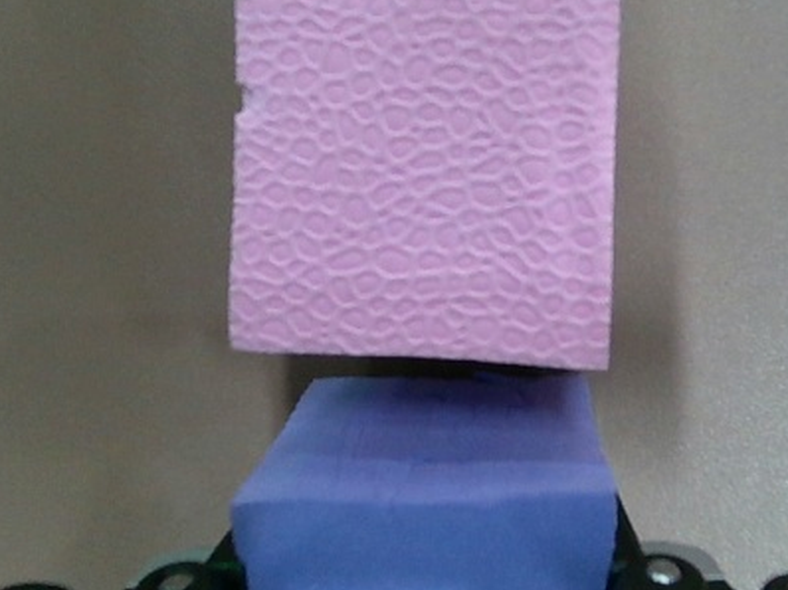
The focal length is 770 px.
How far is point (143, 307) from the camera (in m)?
0.192
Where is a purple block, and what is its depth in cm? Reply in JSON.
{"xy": [426, 541], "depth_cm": 11.8}
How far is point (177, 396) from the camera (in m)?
0.191
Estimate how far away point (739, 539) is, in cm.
17.3
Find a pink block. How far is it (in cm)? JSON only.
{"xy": [426, 165], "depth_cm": 11.8}
